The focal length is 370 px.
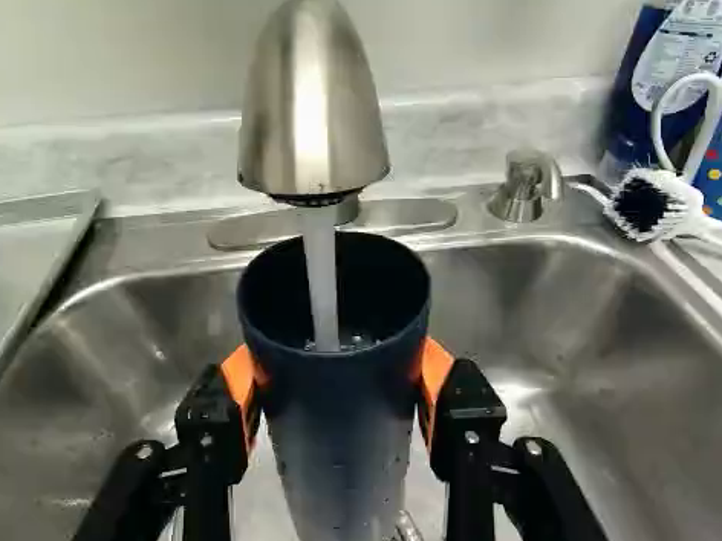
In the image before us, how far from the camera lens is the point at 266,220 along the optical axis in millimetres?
382

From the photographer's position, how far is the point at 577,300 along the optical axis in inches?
14.91

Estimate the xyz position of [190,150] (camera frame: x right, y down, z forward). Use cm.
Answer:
(-18.7, -13.1, 39.1)

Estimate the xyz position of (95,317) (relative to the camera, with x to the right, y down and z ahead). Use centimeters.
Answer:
(-24.7, 4.4, 32.2)

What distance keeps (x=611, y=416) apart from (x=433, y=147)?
13.13 inches

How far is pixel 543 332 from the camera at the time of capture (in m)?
0.412

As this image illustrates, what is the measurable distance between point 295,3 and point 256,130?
5.1cm

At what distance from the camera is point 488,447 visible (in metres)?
0.125

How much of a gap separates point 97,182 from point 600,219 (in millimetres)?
540

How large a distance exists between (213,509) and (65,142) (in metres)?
0.432

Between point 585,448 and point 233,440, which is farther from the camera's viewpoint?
point 585,448

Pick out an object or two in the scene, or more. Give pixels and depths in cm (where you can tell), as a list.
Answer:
- sink (658, 404): 32.5 cm
- small spout (525, 187): 37.0 cm
- faucet (314, 98): 11.2 cm
- brush (650, 205): 33.7 cm
- dark blue cup (340, 404)

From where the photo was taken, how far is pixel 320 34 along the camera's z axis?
0.393 ft

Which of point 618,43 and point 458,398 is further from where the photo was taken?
point 618,43

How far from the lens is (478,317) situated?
1.359ft

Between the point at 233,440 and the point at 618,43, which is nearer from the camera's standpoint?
the point at 233,440

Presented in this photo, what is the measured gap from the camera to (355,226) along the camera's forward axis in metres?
0.364

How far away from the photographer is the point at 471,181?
448mm
